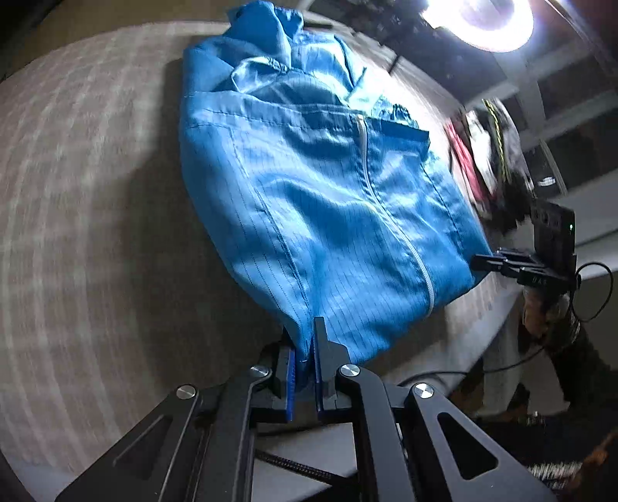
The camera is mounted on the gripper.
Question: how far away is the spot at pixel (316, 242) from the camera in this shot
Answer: 148 millimeters.

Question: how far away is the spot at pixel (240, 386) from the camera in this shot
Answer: 70 millimeters.

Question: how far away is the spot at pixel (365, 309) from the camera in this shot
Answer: 153 millimeters.

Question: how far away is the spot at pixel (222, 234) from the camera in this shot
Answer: 113 millimeters.

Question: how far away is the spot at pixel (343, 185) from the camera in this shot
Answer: 180 millimeters.

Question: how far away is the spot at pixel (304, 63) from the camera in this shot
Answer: 208 millimeters.

